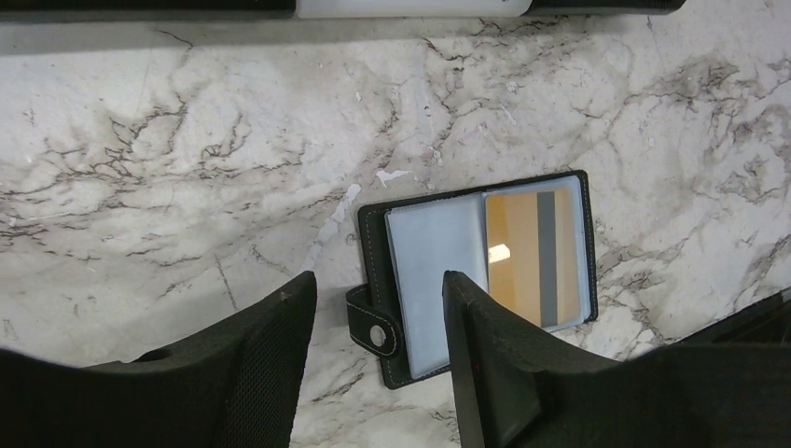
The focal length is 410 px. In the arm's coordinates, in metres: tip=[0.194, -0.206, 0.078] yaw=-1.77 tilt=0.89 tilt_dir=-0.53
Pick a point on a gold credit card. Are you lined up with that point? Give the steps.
Gold credit card: at (534, 275)
Going straight down, the gripper lands at: (335, 258)
Offset right in the picture ≈ 0.122 m
Offset up in the picture ≈ -0.016 m
Picture right, in the arm's axes = (cos(yaw), sin(yaw)) = (cos(-1.77), sin(-1.77)) = (-0.198, -0.980)
Picture up, in the arm's axes = (-sin(yaw), cos(yaw)) = (0.980, -0.198)
Move = offset right · picture right + offset up · picture up = 0.122 · (-0.198, -0.980) + (-0.016) · (0.980, -0.198) = (-0.040, -0.116) m
New position = tip + move = (0.194, -0.206) + (-0.040, -0.116) = (0.154, -0.322) m
Distance to move = √((-0.040)² + (-0.116)²) = 0.123 m
Lined up (within 0.02 m)? 0.123 ≥ 0.02, so no
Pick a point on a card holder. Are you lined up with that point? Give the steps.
Card holder: at (374, 310)
Going straight down, the gripper lands at: (335, 258)
Offset right in the picture ≈ 0.010 m
Offset up in the picture ≈ -0.021 m
Picture right, in the arm's axes = (cos(yaw), sin(yaw)) = (cos(-1.77), sin(-1.77)) = (-0.198, -0.980)
Picture up, in the arm's axes = (-sin(yaw), cos(yaw)) = (0.980, -0.198)
Move = offset right · picture right + offset up · picture up = 0.010 · (-0.198, -0.980) + (-0.021) · (0.980, -0.198) = (-0.023, -0.006) m
New position = tip + move = (0.194, -0.206) + (-0.023, -0.006) = (0.171, -0.212) m
Distance to move = √((-0.023)² + (-0.006)²) = 0.024 m
Lined up (within 0.02 m)? 0.024 ≥ 0.02, so no
